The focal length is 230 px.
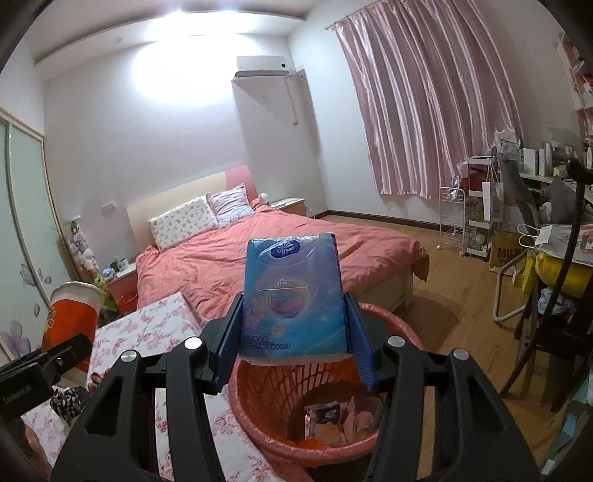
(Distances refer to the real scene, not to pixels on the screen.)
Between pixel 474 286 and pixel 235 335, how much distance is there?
1.673 m

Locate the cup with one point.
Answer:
(72,311)

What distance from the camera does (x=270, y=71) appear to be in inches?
93.63

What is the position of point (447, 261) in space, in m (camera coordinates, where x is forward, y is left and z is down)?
(1.555, -1.217, 0.162)

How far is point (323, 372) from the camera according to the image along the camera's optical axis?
43.2 cm

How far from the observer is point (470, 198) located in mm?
1405

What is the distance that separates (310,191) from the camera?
319.7 cm

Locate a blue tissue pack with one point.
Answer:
[292,292]

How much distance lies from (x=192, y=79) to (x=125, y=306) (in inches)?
101.35

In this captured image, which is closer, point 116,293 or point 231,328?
point 231,328

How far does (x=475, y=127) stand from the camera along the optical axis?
1.314 metres

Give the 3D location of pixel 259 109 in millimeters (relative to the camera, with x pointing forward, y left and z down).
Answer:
(2565, 476, -1693)

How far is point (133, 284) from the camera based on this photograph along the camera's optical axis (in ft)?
5.730

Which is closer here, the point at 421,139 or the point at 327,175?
the point at 421,139

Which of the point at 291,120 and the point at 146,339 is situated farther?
the point at 291,120

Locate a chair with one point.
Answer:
[537,315]

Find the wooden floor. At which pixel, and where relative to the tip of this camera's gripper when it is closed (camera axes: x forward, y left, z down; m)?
(456, 296), offset (1.052, -1.027, 0.319)

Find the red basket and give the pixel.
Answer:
(259, 419)

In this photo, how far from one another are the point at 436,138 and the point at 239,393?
2279 mm

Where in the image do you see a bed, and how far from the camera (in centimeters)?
(358,250), 108.8 centimeters

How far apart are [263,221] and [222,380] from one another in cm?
202.3

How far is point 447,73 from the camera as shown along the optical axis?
4.109 ft

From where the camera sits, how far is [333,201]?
3265 mm
